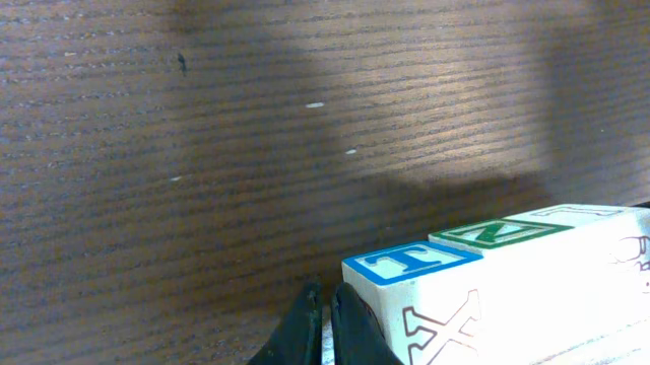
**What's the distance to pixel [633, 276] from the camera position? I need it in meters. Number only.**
0.091

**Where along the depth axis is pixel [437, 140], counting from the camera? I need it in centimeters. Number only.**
11.0

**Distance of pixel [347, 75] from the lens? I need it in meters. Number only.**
0.102

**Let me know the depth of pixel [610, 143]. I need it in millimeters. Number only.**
132

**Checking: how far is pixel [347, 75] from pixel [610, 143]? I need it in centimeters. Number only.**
11.4

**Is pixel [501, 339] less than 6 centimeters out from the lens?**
No.

